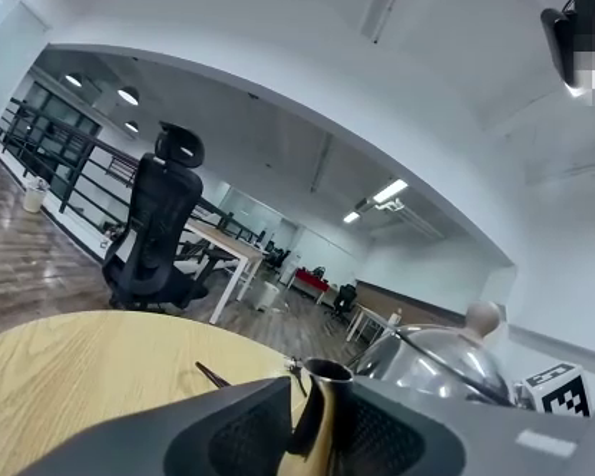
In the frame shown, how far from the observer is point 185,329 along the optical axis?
340 mm

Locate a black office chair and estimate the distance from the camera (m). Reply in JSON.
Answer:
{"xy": [154, 221], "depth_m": 0.985}

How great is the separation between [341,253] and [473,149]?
3.866 m

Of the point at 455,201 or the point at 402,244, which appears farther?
the point at 402,244

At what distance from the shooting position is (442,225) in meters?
3.858

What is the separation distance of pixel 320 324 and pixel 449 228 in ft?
10.771

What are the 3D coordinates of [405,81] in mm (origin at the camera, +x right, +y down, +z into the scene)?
(1121, -1778, 2019)

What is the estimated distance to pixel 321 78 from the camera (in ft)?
6.454

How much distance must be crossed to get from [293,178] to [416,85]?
3772mm

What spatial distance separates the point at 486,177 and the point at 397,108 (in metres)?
1.263

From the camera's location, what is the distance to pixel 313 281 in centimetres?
532.2

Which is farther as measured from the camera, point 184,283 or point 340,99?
point 340,99

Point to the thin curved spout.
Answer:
[316,435]

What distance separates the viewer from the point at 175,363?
24.8 cm

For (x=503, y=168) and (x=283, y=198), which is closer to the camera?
(x=503, y=168)

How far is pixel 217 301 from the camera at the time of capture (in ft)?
8.306

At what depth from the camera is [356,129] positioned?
1889 mm

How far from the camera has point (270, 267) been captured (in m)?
5.405

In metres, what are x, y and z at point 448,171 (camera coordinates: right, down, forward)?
(1.500, -0.732, 1.909)
